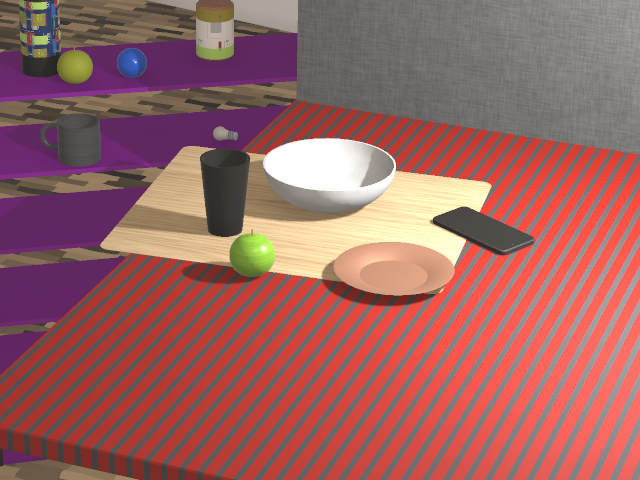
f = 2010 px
(1) The bowl at (329, 172) — depth in m? Digits only.
Solution: 3.05
(2) Is the plate at (393, 268) in excess of 6 metres from the lens?
Solution: no
(3) Could you check if the cup at (225, 190) is closer to the camera than 2 metres?
Solution: no
(4) Camera-to-phone at (483, 230) range in m? Digits only.
Solution: 2.89
(5) Compute the norm of the vector from the plate at (393, 268) to the bowl at (329, 172). Answer in m. Digits only.
Solution: 0.31
(6) Give me the range from the camera to the point at (263, 56). Answer in m. Digits only.
Solution: 3.97
(7) How far away does the point at (499, 242) sit from the point where this was shot in m? Digits only.
Solution: 2.86
